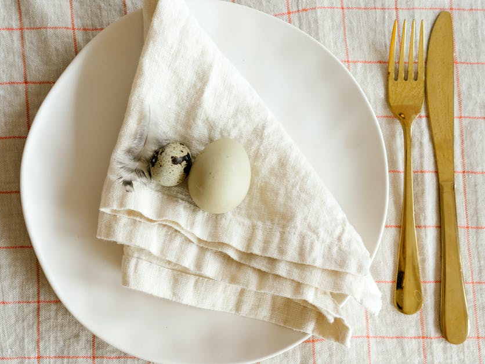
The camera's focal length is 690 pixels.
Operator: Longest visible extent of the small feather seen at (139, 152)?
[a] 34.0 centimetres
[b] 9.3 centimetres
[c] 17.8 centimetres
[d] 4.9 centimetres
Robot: d
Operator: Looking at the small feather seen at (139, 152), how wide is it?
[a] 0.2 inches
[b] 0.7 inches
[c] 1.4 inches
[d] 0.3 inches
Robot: b
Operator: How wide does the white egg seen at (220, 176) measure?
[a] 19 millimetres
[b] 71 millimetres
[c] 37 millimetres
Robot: c
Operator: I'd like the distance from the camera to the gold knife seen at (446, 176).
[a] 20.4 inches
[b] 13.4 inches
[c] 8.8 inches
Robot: a
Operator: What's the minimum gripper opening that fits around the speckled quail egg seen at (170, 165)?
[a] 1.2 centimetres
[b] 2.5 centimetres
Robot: b
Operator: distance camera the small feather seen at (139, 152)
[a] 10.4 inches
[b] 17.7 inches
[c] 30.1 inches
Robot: b
